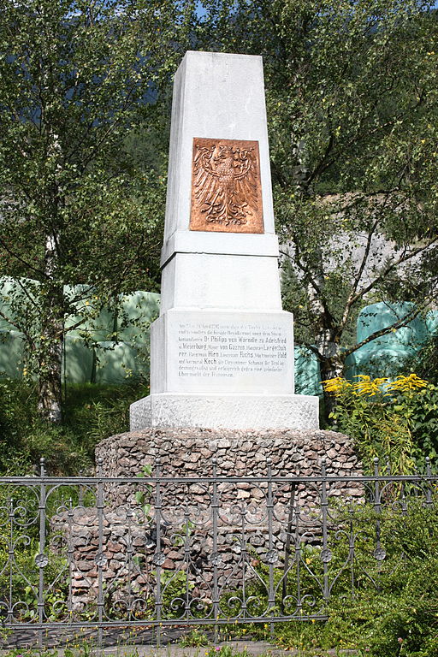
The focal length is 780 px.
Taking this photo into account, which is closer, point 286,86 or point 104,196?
point 104,196

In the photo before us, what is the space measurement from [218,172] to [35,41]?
6335 mm

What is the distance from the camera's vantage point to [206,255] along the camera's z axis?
332 inches

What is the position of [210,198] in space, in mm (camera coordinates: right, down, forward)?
(-90, -1432, 8633)

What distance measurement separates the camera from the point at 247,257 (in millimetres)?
8500

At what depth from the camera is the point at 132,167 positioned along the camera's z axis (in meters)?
16.5

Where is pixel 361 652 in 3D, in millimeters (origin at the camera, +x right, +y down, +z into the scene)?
(833, 1894, 4570)

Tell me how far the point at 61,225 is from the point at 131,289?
5.60ft

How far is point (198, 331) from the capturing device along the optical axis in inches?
317

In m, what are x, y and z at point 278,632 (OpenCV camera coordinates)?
(0.39, 2.01, 5.16)

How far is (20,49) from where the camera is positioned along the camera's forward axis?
13.3m

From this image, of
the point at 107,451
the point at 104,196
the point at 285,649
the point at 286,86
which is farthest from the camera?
the point at 286,86

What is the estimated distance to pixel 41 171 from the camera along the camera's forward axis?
509 inches

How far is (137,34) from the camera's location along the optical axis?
49.4ft

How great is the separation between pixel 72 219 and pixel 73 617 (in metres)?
9.26

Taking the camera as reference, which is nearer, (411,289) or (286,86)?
(411,289)

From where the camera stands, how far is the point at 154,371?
28.8 feet

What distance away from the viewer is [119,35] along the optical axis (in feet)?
48.6

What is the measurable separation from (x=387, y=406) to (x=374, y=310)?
7346 mm

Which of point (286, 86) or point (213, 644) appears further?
point (286, 86)

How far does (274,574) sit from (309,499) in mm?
1627

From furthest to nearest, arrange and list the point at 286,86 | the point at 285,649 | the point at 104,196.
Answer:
the point at 286,86 > the point at 104,196 > the point at 285,649

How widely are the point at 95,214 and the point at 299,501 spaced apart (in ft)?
25.1
